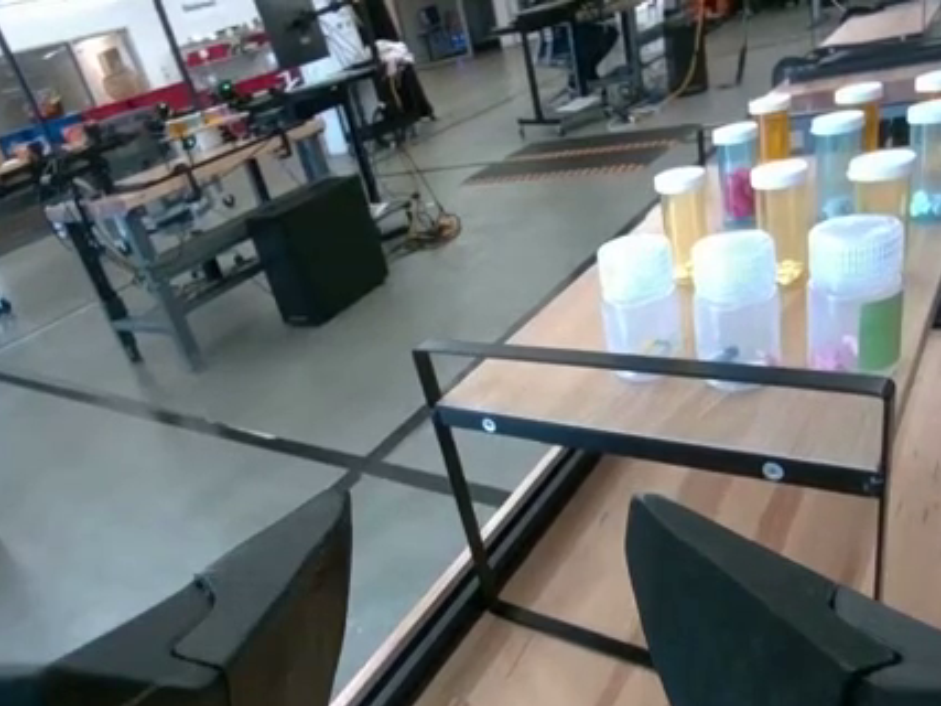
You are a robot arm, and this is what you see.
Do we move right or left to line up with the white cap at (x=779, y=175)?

right

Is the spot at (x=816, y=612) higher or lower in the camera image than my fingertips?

lower

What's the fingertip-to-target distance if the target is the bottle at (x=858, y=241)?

21.7 centimetres

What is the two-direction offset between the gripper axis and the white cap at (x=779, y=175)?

15.6 centimetres right, 4.1 centimetres up

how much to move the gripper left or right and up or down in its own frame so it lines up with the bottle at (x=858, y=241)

14.1 centimetres right, 2.3 centimetres up

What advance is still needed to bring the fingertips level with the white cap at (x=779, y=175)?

26.9 centimetres

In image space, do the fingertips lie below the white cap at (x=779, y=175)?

yes

